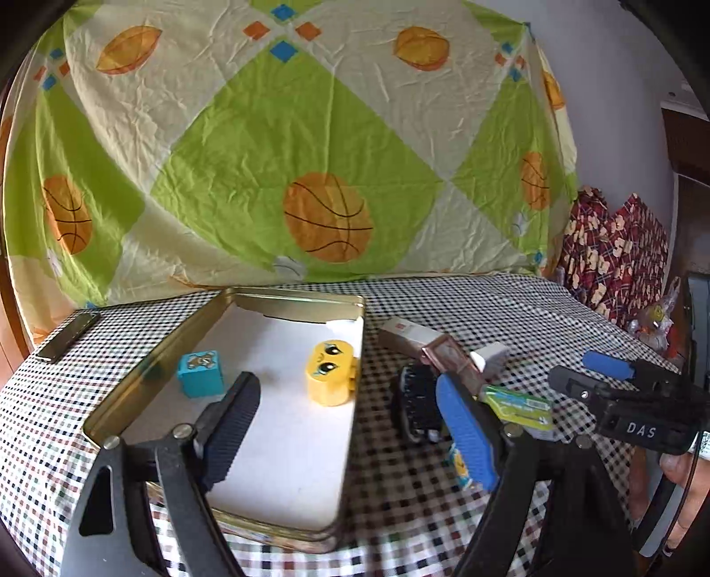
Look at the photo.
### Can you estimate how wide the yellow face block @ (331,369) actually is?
0.043 m

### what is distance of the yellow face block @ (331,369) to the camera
0.229 m

